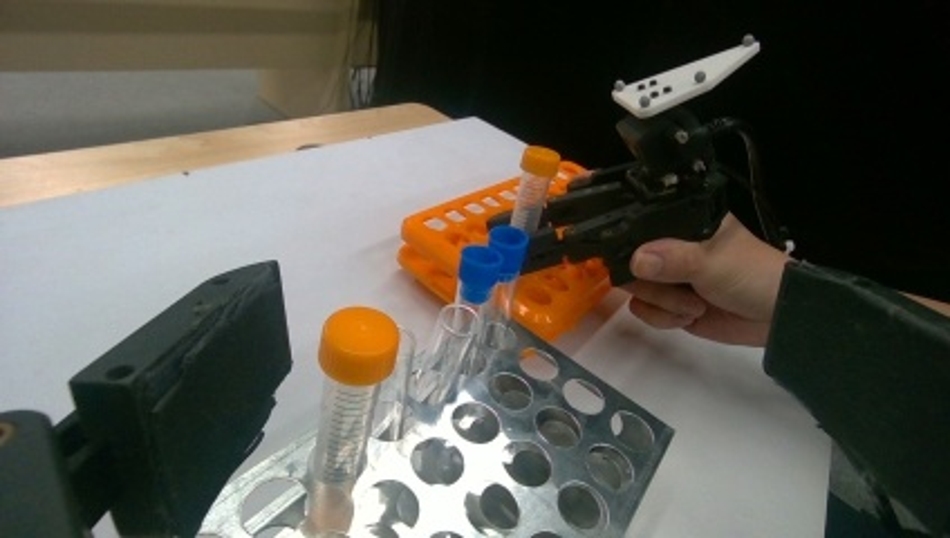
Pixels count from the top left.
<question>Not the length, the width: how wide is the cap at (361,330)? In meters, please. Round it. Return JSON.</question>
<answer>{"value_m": 0.02}</answer>
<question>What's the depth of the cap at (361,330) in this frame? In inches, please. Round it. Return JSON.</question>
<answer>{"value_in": 5}</answer>
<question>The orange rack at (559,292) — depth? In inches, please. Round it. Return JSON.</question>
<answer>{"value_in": 12}</answer>
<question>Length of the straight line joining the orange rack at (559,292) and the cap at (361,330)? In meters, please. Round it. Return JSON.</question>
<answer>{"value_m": 0.20}</answer>
